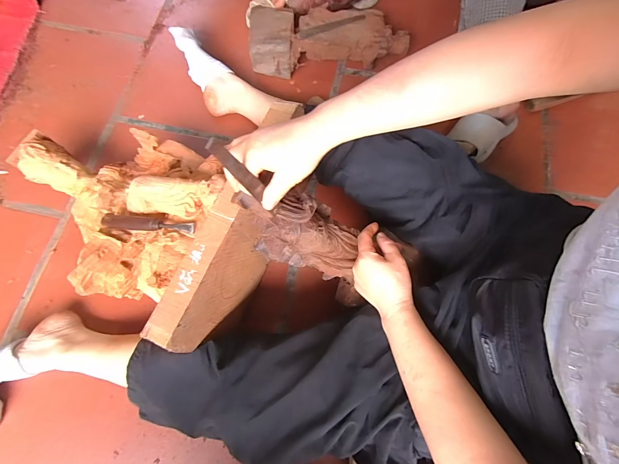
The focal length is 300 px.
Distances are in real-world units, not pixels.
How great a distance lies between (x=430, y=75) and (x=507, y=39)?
0.225 ft

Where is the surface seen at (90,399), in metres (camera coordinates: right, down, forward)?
(-0.398, 0.305, 0.548)

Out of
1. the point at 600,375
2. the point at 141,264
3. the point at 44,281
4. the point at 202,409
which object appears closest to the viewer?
the point at 600,375

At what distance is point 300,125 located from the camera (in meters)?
0.316

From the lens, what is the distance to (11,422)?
531 millimetres

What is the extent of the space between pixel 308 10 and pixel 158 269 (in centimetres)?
73.0

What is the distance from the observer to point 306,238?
0.412m

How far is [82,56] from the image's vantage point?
2.579 ft

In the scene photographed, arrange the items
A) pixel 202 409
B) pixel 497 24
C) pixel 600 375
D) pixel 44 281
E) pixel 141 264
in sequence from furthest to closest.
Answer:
pixel 44 281, pixel 141 264, pixel 202 409, pixel 497 24, pixel 600 375

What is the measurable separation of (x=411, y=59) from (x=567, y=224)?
251 millimetres

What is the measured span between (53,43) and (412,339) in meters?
1.111

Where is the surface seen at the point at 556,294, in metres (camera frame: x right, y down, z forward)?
(0.208, 0.053, 0.255)

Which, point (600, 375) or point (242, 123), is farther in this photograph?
point (242, 123)

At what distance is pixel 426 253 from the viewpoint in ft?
1.612

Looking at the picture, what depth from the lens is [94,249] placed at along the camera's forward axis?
488 mm

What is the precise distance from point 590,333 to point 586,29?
0.779 feet

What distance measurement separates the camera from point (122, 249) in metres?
0.485

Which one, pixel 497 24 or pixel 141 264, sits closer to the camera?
pixel 497 24

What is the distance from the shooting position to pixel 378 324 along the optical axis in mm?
421

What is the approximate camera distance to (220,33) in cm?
82.0

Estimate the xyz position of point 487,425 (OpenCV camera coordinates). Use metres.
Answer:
(0.177, 0.192, 0.299)

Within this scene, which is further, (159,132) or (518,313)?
(159,132)

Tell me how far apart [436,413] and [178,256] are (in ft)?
1.256
